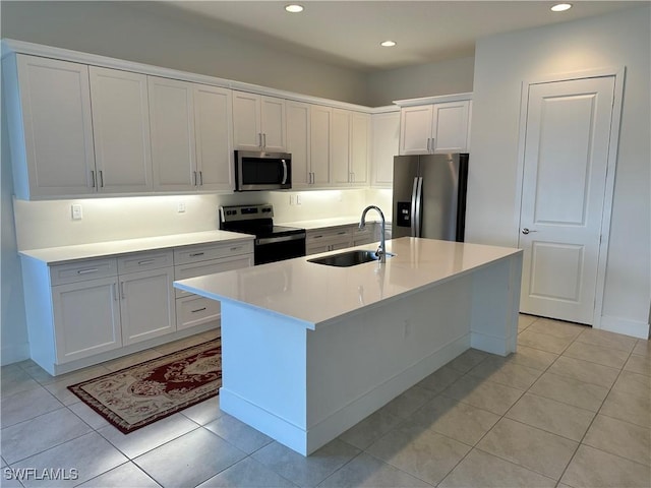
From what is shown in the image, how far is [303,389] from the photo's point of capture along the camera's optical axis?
85.5 inches

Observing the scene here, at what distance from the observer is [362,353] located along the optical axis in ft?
8.34

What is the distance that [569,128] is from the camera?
4.09 metres

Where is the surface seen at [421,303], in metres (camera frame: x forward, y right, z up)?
(3.02, 0.67, -0.41)

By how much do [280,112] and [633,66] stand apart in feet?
10.8

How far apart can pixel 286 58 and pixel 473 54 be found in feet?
7.36

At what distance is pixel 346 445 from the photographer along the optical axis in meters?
2.30

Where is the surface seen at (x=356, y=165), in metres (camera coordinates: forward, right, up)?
(5.77, 0.41, 1.05)

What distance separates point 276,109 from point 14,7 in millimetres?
2286

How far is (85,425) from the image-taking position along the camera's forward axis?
2488 millimetres

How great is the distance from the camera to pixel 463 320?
3557 mm

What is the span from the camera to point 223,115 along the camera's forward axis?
4.12 metres

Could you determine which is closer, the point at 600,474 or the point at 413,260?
the point at 600,474

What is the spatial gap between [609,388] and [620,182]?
6.29 ft

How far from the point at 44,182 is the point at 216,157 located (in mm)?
1472

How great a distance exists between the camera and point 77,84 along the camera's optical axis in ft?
10.3

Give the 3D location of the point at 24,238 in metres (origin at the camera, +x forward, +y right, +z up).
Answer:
(3.29, -2.28, 0.04)

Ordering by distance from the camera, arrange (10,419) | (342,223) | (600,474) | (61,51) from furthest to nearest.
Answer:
1. (342,223)
2. (61,51)
3. (10,419)
4. (600,474)

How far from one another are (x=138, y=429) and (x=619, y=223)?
4.18 meters

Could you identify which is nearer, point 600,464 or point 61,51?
point 600,464

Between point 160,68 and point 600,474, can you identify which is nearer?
point 600,474

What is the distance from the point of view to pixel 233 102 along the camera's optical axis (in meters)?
4.20

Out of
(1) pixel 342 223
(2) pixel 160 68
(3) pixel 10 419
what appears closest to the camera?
(3) pixel 10 419
